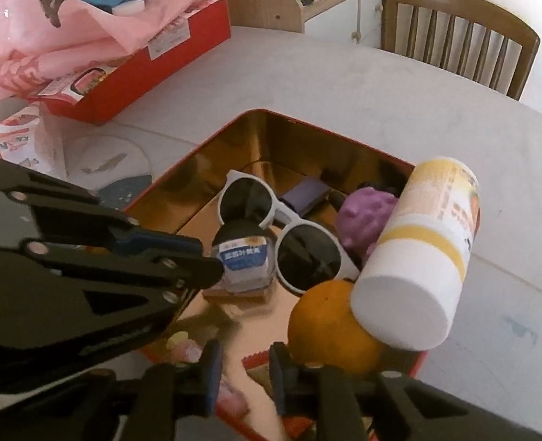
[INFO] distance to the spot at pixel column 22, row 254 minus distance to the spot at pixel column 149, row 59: -31.3 cm
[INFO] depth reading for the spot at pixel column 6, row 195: 11.7 cm
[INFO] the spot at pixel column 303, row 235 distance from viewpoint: 22.8 cm
